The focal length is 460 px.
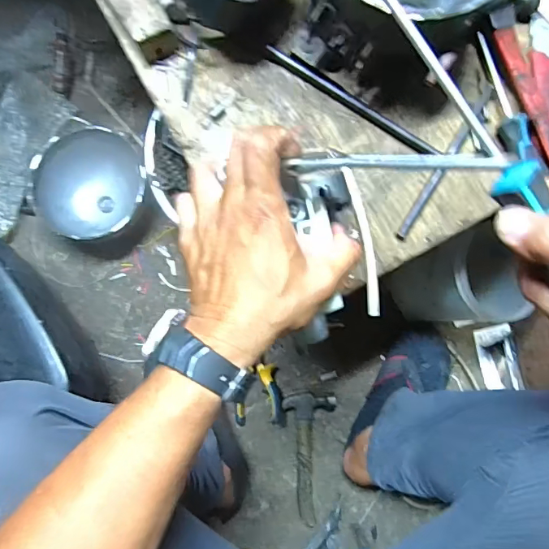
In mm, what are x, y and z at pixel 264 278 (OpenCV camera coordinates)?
(-5, 3, 292)

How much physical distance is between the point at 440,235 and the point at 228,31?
29.8cm

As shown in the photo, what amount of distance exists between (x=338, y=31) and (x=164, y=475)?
0.392m

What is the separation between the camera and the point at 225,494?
2.113 feet

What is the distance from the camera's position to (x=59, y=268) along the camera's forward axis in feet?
2.591

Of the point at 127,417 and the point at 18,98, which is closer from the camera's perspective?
the point at 127,417

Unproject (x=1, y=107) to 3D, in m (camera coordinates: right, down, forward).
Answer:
(-0.421, -0.257, 0.750)

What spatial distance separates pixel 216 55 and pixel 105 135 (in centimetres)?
37.2

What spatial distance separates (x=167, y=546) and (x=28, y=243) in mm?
573

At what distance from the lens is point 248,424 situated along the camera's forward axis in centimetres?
76.0

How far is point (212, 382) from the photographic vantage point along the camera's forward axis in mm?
283

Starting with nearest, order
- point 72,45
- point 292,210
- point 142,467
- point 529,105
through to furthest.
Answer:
1. point 142,467
2. point 292,210
3. point 529,105
4. point 72,45

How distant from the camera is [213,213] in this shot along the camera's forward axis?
31.5 centimetres

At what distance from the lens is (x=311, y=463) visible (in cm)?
74.2

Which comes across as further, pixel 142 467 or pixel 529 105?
pixel 529 105

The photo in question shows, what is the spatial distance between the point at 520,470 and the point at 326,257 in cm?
24.1

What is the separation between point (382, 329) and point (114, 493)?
55.0cm

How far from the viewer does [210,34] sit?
18.92 inches

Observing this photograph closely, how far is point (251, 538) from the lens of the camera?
2.453 ft

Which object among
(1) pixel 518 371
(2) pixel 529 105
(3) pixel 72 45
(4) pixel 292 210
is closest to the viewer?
(4) pixel 292 210

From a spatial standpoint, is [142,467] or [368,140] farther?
[368,140]

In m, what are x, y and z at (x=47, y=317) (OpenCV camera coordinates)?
(-0.281, 0.055, 0.592)

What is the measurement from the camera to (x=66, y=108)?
805mm
